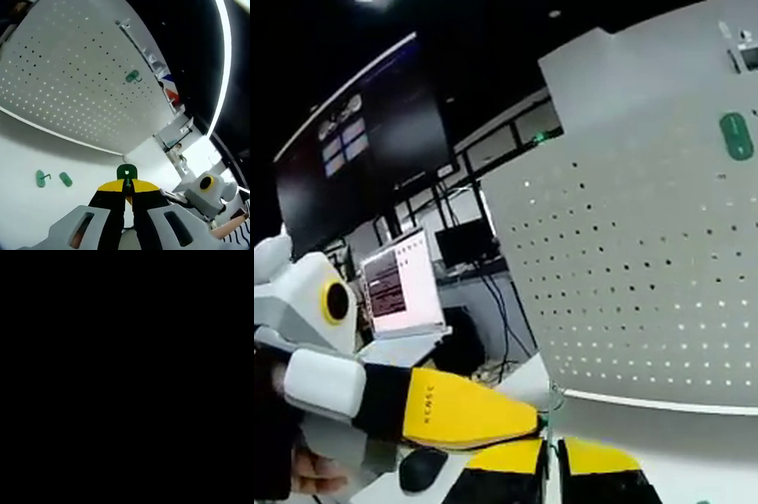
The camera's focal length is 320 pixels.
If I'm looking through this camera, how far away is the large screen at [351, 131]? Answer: 24.8 in
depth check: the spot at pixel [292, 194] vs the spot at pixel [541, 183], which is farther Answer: the spot at pixel [292, 194]
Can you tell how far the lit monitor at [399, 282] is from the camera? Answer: 30.3 in
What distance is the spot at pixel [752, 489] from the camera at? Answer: 6.4 in
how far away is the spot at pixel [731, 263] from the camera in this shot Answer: 9.8 in
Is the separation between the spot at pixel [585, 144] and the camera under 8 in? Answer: no
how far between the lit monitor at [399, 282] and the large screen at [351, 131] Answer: 15.4 in
